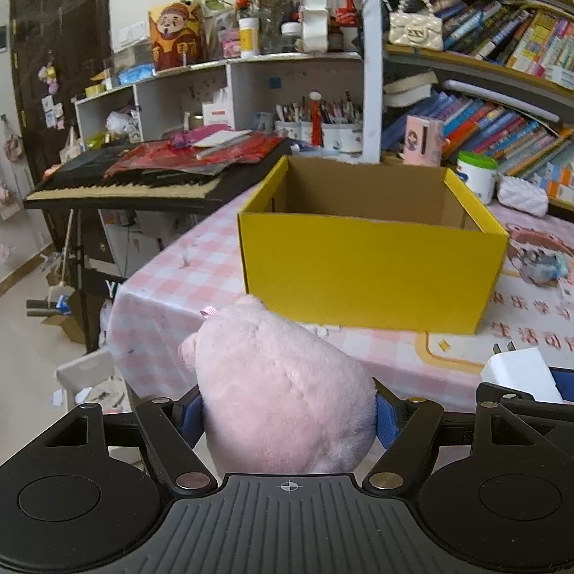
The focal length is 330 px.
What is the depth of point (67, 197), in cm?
77.4
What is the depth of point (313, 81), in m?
0.905
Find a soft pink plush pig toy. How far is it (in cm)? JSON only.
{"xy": [285, 393], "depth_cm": 10.7}
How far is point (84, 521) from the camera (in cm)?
4.1
